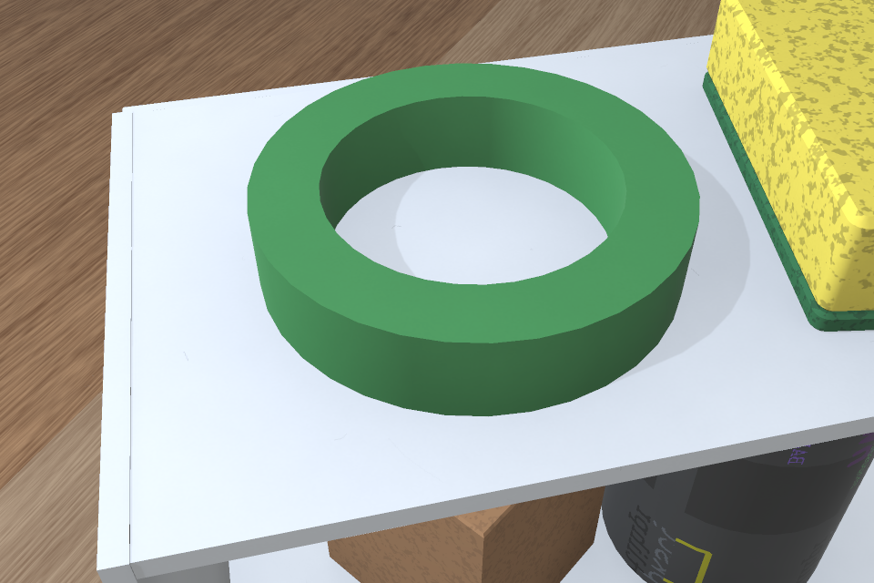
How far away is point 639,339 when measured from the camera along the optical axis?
216mm

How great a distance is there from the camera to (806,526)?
1.031 ft

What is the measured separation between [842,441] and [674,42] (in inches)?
5.73

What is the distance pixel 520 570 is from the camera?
0.318m

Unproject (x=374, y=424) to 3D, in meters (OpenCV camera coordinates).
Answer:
(-0.014, 0.030, 0.211)

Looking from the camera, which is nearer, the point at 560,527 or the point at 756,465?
the point at 756,465

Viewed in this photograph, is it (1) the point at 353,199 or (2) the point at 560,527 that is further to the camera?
(2) the point at 560,527

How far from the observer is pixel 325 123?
25.4cm

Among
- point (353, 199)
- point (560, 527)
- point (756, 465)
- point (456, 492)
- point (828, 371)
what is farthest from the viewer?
point (560, 527)

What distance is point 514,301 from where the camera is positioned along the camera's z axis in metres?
0.205

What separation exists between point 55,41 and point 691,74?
6.053 ft

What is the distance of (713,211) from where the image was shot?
10.41 inches

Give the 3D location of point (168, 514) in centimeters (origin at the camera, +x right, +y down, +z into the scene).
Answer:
(-5.5, 4.6, 19.5)

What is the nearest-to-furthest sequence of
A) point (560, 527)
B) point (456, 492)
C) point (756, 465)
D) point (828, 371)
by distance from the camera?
point (456, 492) → point (828, 371) → point (756, 465) → point (560, 527)

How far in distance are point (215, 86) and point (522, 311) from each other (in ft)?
5.497

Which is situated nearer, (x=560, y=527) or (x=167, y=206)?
(x=167, y=206)

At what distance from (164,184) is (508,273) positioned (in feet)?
0.344

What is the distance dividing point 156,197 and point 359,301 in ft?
0.312

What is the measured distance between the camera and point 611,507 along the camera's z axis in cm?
36.6

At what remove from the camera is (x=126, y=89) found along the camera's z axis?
1.769 metres

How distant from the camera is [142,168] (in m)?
0.280

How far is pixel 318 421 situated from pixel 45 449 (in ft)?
0.852

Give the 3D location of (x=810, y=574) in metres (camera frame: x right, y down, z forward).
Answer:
(0.140, 0.106, 0.355)
